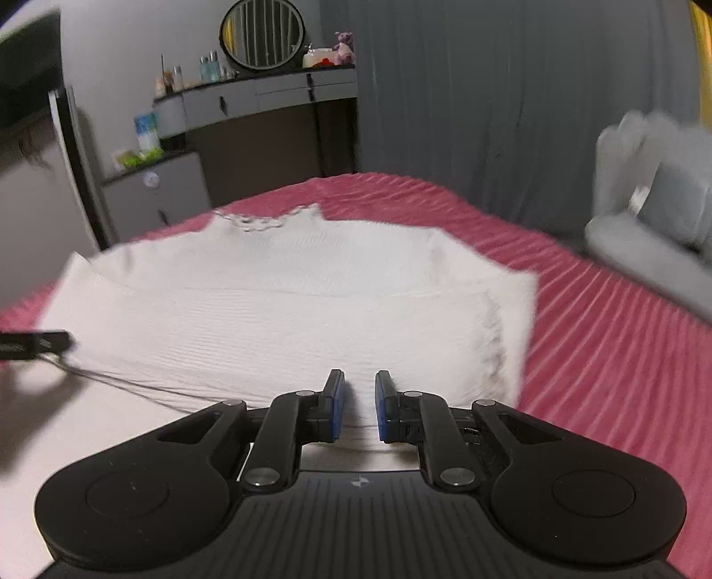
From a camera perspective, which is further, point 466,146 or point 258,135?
point 258,135

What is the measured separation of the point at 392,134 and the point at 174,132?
891 millimetres

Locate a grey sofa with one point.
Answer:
[636,241]

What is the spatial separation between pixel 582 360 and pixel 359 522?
0.197m

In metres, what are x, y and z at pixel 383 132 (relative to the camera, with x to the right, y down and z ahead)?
(0.095, -0.739, 1.323)

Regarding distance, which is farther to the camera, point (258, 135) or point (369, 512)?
point (258, 135)

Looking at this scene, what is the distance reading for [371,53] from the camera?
3.773ft

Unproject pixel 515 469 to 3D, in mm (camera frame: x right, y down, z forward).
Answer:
(31, 33, 55)

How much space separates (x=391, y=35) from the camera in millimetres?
1015

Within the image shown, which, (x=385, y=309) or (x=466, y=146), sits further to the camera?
(x=466, y=146)

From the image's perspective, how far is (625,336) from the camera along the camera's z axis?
0.195m

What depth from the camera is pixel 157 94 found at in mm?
1055

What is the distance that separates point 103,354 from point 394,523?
26.5 cm

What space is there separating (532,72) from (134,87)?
5.206ft

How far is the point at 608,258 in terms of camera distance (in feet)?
1.474

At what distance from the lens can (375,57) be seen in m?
1.147

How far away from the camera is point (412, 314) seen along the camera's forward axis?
0.637ft

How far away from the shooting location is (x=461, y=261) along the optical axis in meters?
0.250
